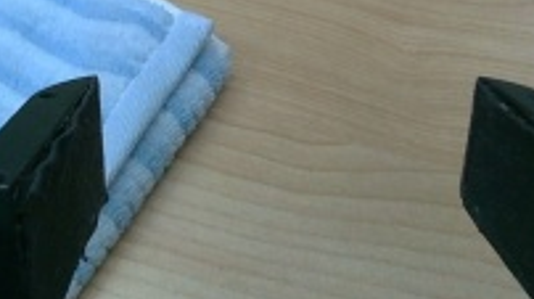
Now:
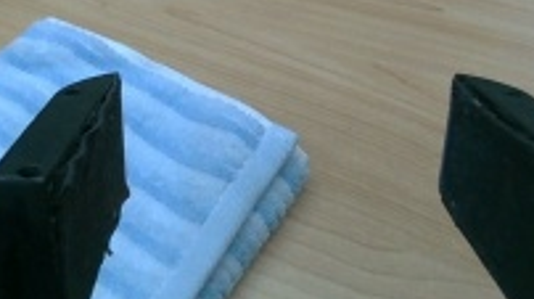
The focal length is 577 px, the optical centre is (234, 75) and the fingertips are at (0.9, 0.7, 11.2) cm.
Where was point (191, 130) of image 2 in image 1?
[90, 29]
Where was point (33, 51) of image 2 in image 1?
out of view
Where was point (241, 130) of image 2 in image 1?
[145, 20]
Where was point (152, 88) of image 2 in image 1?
out of view
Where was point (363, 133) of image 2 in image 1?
[295, 23]
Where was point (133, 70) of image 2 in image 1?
out of view
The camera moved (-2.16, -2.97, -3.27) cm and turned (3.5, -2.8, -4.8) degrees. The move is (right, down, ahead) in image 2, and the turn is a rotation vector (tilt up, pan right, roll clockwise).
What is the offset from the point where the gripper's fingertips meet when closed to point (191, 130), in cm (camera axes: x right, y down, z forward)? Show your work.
In image 1: (90, 29)
Lens distortion: small
Without the rotation = (90, 29) rotated by (-3.5, 2.8, 4.8) degrees = (123, 54)
Disparity in y = 54 - 130 = -76 px
Pixels from centre = 54 - 75 = -21 px
Depth = (focal length * move down - pixels from centre * move ahead) / disparity = (577 * (-2.97) - (-21) * (-3.27)) / (-76) = (-1713.69 - 68.67) / (-76) = -1782.36 / (-76) = 23.5 cm
Right of the camera = (x - centre x) * depth / focal length = (191 - 234) * 23.5 / 577 = -1.8 cm
Down from the camera = (y - centre y) * depth / focal length = (130 - 75) * 23.5 / 577 = 2.2 cm
Offset = (right, down, depth) - fingertips = (-1.8, 2.2, 23.5) - (0.9, 0.7, 11.2) = (-2.7, 1.5, 12.3) cm
Between the fingers? no
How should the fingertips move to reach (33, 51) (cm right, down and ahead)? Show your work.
In image 1: out of view, so can't triangulate
Depth by eye ≈ 26.6 cm
Right of the camera = (x - centre x) * depth / focal length = (33 - 234) * 26.6 / 577 = -9.3 cm
Down from the camera = (y - centre y) * depth / focal length = (51 - 75) * 26.6 / 577 = -1.1 cm
Offset = (right, down, depth) - fingertips = (-9.3, -1.1, 26.6) - (0.9, 0.7, 11.2) = (-10.2, -1.8, 15.4) cm
Between the fingers? no
